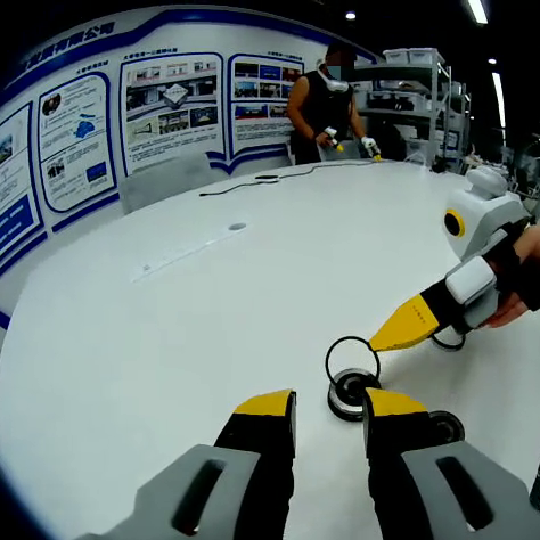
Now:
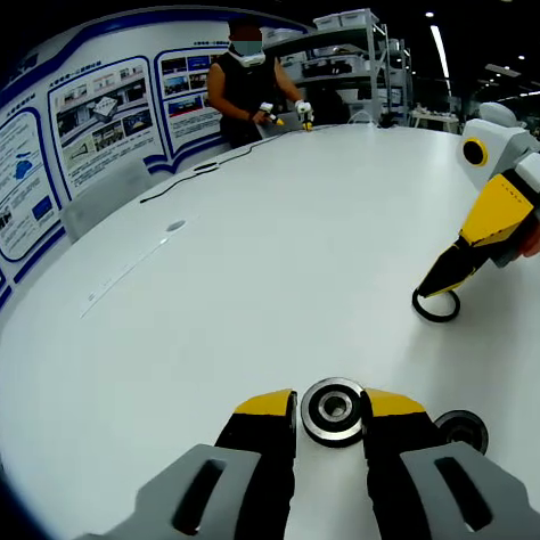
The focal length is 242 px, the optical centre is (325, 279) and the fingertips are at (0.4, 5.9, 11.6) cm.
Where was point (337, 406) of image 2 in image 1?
[358, 388]
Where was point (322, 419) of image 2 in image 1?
[346, 395]
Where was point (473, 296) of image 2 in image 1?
[478, 335]
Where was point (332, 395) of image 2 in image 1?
[354, 380]
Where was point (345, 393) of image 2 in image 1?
[365, 380]
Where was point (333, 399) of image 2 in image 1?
[355, 382]
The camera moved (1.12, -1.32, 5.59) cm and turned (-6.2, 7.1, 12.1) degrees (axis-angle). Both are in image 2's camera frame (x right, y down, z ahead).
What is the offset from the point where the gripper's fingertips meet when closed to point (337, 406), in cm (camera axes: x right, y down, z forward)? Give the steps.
Same point in image 1: (358, 388)
Lens distortion: large, but it has little effect on this depth
With the camera's turn undone = (358, 388) rotated by (6.2, -7.1, -12.1) degrees = (346, 351)
Disparity in y = 351 − 406 = -55 px
Pixels from centre = 351 − 279 = 72 px
Depth = (focal length × move down − pixels from centre × move ahead) ÷ disparity = (242 × (-1.32) − 72 × 5.59) ÷ (-55) = (-319.44 − 402.48) ÷ (-55) = -721.92 ÷ (-55) = 13.1 cm
Right of the camera ≈ 0.7 cm
Down from the camera ≈ 7.6 cm
From the fingertips = (right, down, depth) − fingertips = (0.7, 7.6, 13.1) − (0.4, 5.9, 11.6) = (0.3, 1.7, 1.5) cm
Between the fingers? no
